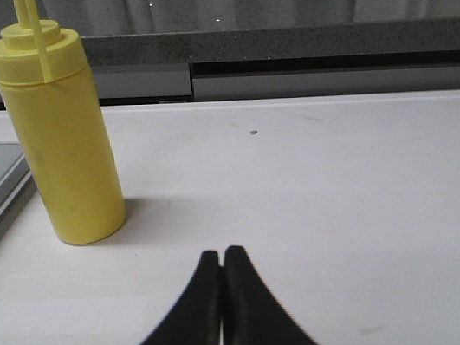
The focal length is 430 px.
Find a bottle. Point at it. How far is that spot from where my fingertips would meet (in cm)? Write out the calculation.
Where the fingertips would meet: at (233, 281), depth ≈ 11.7 cm
Bottle: at (45, 82), depth ≈ 27.7 cm
Forward = object depth − fingertip depth = 27.7 − 11.7 = 16.0 cm
Right of the fingertips ≈ -11.7 cm
Down from the fingertips ≈ -8.5 cm
Distance = √(forward² + right² + down²) = √(16.0² + (-11.7)² + (-8.5)²) = 21.6 cm
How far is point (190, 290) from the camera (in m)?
0.090
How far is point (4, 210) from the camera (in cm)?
37.8
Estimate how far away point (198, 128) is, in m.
0.521
